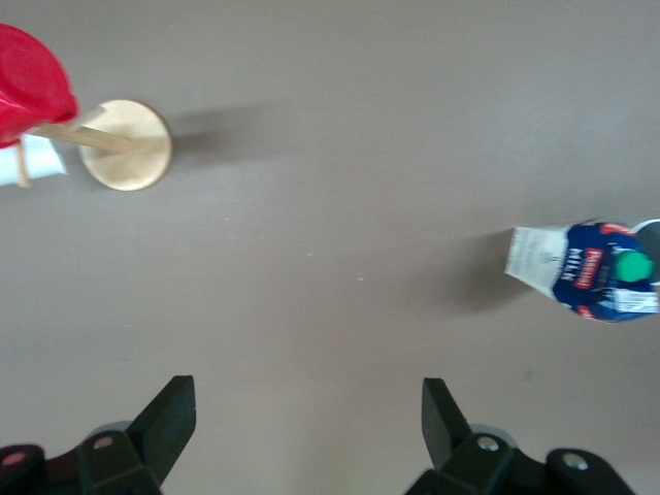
Measured from the fingertips in the gripper frame, the cap @ <633, 267> lies 0.313 m right, 0.026 m up and 0.239 m forward.
